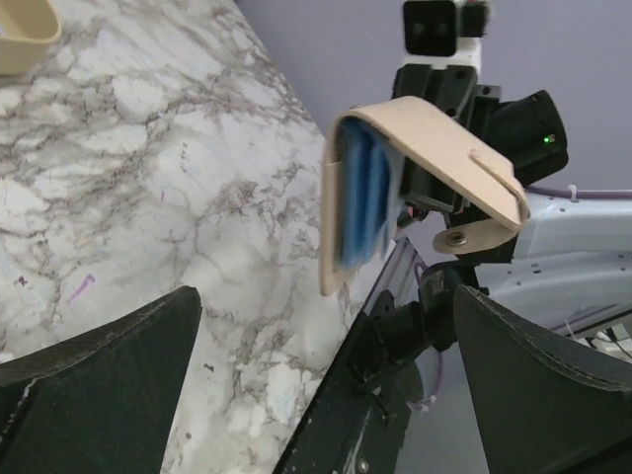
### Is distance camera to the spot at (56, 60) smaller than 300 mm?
no

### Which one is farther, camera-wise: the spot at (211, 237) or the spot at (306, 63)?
the spot at (306, 63)

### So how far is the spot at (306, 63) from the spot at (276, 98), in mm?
about 137 mm

